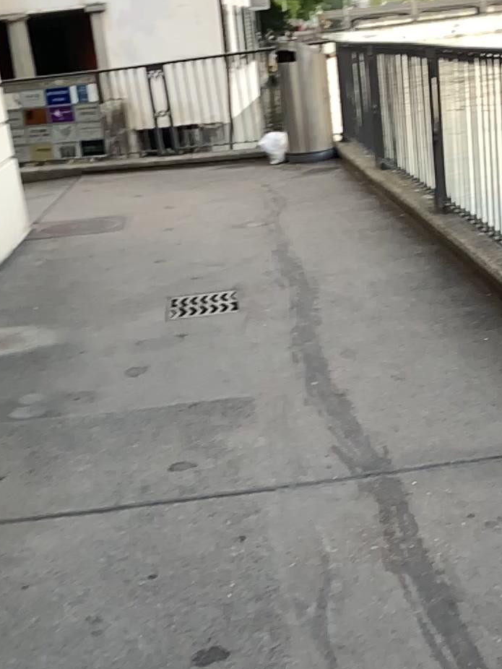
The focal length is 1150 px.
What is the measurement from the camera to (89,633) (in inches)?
110

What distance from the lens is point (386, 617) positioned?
2705mm

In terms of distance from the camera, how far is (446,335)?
16.0ft

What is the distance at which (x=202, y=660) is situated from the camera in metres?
2.62

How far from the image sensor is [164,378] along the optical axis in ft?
15.6

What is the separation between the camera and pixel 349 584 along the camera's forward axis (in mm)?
2887

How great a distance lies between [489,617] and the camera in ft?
8.66

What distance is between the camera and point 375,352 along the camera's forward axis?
476cm

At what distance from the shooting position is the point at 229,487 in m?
3.60
